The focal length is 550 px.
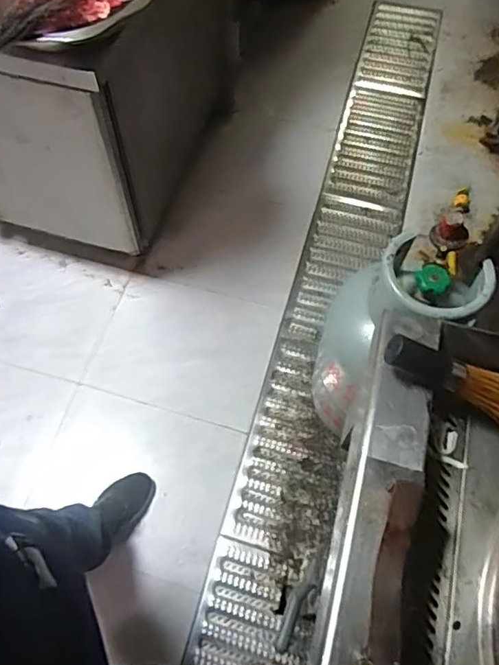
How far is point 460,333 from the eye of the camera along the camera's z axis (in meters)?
0.767

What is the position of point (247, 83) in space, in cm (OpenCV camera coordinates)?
(-1.1, -102.9, 218.0)

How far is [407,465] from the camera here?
0.675 meters

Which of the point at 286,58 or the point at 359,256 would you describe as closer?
the point at 359,256

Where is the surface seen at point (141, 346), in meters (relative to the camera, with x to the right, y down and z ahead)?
(-0.322, 0.036, 1.595)

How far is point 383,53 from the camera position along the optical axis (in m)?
2.293

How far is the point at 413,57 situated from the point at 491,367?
197.0 cm

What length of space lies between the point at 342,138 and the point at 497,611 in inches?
68.53

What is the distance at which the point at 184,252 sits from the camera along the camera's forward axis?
1737 millimetres

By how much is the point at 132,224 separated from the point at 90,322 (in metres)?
0.346

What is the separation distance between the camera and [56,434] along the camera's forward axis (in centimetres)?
148.0

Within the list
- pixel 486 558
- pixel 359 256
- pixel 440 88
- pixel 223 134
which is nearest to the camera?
pixel 486 558

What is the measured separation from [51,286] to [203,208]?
0.558 metres

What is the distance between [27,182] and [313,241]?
900 mm

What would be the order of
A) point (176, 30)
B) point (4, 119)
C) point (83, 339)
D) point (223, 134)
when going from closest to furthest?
point (4, 119), point (176, 30), point (83, 339), point (223, 134)

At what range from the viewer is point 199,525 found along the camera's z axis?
4.581 ft

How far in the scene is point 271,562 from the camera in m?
1.361

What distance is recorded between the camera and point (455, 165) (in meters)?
1.975

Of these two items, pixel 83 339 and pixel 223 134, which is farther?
pixel 223 134

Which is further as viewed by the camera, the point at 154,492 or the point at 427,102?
the point at 427,102

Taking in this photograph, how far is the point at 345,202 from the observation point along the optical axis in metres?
1.882

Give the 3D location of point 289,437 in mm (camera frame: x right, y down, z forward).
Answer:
(102, 276, 1498)

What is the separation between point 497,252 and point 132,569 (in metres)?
1.408
